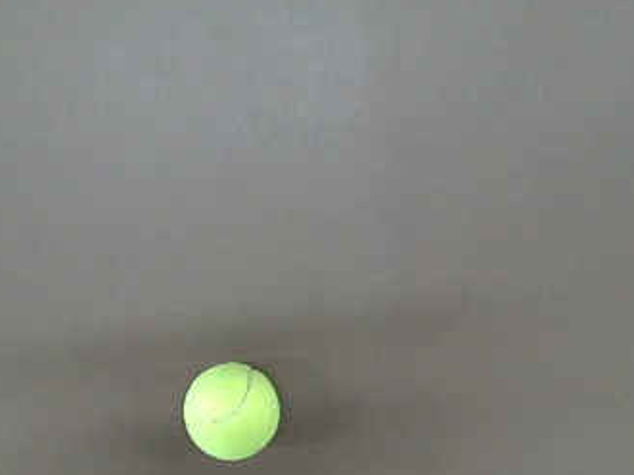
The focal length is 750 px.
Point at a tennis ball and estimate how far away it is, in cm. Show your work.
Pixel: (232, 410)
Endpoints: (182, 411), (280, 411)
Size in pixels = 280 − 182 = 98 px
Real size ≈ 7.0 cm
Depth = focal length × real size ÷ size in pixels = 750 × 7.0 ÷ 98 = 53.6 cm
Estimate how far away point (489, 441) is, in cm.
57.6
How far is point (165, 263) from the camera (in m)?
0.553
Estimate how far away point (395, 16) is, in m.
0.525
